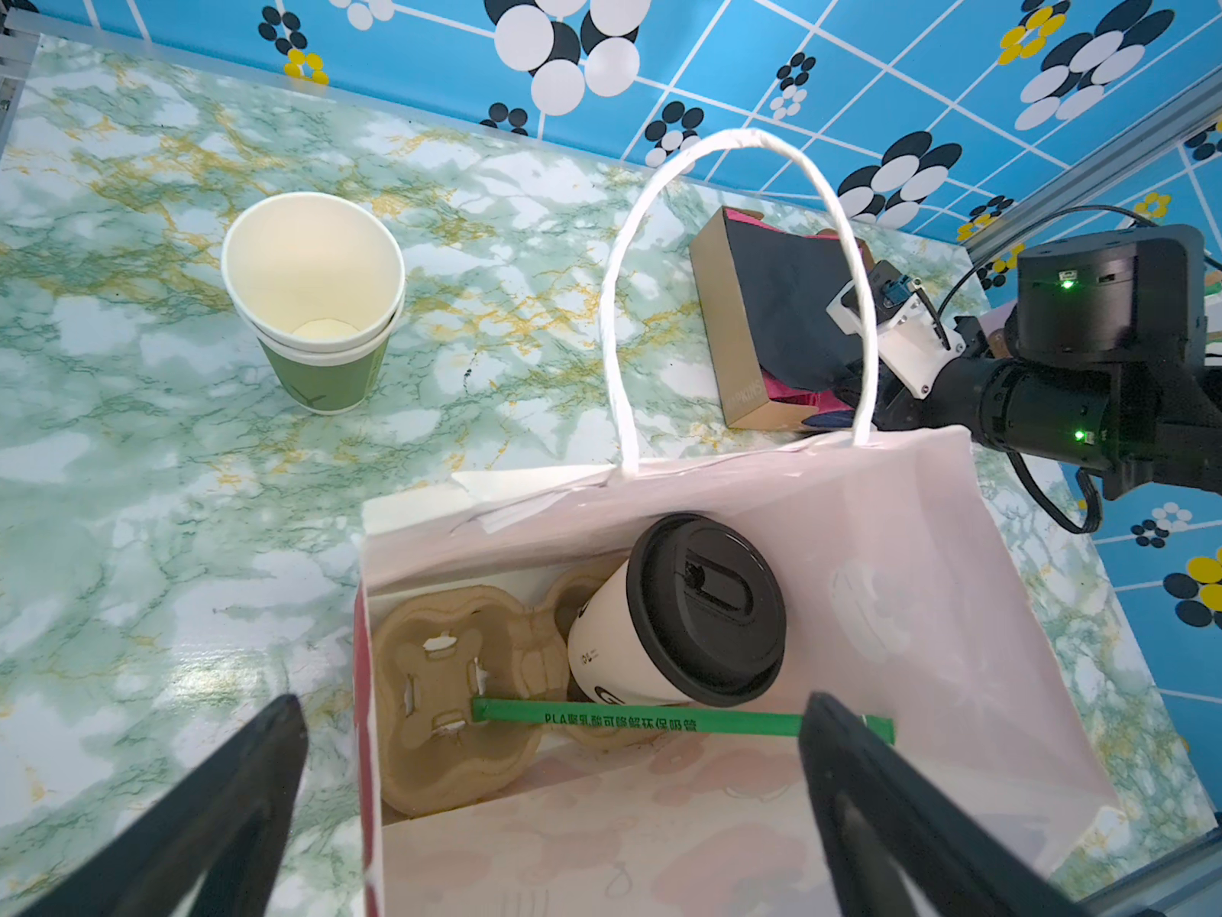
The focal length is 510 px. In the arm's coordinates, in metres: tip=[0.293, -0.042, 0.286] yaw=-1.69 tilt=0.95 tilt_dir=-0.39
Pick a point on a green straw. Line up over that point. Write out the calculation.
Green straw: at (515, 711)
Spot straight below the gripper: (395, 695)
Error right in the image: about 0.066 m
Error up in the image: about -0.008 m
Image right, in the arm's axes = (cos(yaw), sin(yaw)) = (cos(-1.69), sin(-1.69)) = (-0.119, -0.993)
Image up, in the arm's axes = (-sin(yaw), cos(yaw)) = (0.993, -0.119)
Move = error right * image right + error up * image up = 0.066 * (-0.119, -0.993) + (-0.008) * (0.993, -0.119) = (-0.016, -0.065) m
Target = tip + move = (0.293, -0.042) + (-0.016, -0.065) = (0.277, -0.107) m
Length of the move = sqrt((-0.016)^2 + (-0.065)^2) = 0.067 m
Already lined up (within 0.02 m)? 0.067 >= 0.02, so no
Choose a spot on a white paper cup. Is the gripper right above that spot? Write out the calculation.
White paper cup: at (312, 256)
Spot straight below the gripper: (395, 695)
Error right in the image: about -0.082 m
Error up in the image: about 0.223 m
Image right, in the arm's axes = (cos(yaw), sin(yaw)) = (cos(-1.69), sin(-1.69)) = (-0.119, -0.993)
Image up, in the arm's axes = (-sin(yaw), cos(yaw)) = (0.993, -0.119)
Move = error right * image right + error up * image up = -0.082 * (-0.119, -0.993) + 0.223 * (0.993, -0.119) = (0.231, 0.055) m
Target = tip + move = (0.293, -0.042) + (0.231, 0.055) = (0.524, 0.013) m
Length of the move = sqrt(0.231^2 + 0.055^2) = 0.237 m
Lined up (within 0.02 m)? 0.237 >= 0.02, so no
